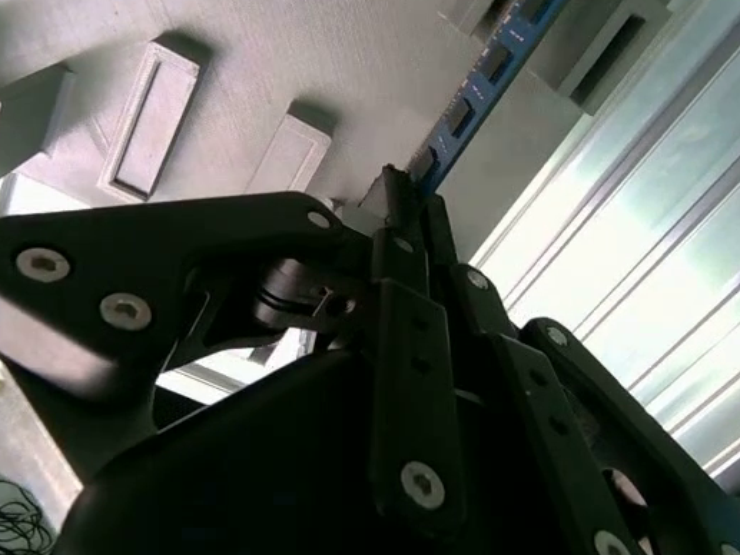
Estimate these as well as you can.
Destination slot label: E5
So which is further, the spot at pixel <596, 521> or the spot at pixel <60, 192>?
The spot at pixel <60, 192>
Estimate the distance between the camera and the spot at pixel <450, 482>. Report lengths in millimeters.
Roughly 69 mm
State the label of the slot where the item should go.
The item should go in slot E5.
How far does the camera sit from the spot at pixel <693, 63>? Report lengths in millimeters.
Roughly 191 mm
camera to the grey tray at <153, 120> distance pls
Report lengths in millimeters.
Roughly 185 mm
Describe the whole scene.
A black jointed gripper with silver screws fills much of the view, its fingertips closed on a blue board carrying black chips. Behind it is a grey surface with several raised rectangular fixtures, some with recesses or slots. Bright, pale ridged panels run diagonally on the right, and a tangle of dark, thin wire sits in the lower left corner.
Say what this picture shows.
A black robotic gripper holds a narrow blue circuit board with dark chips above a grey surface with raised rectangular fixtures.
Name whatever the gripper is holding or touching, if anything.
A blue circuit board, like a memory module
